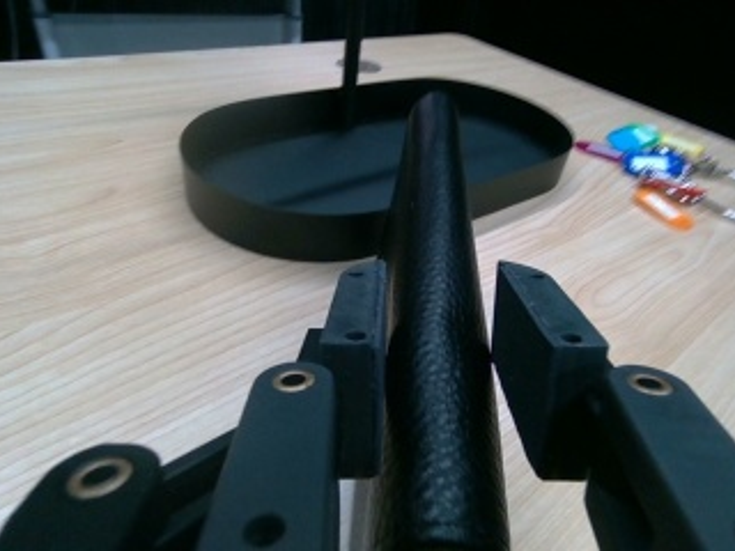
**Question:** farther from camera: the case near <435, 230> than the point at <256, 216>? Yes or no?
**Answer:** no

